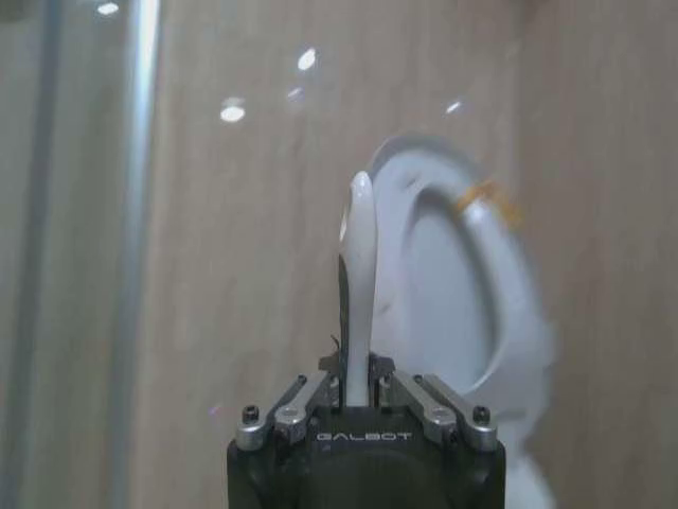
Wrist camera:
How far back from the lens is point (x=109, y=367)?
25.7 inches
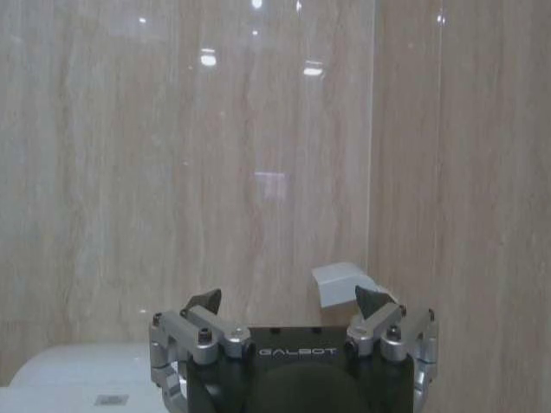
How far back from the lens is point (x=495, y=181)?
11.8 inches
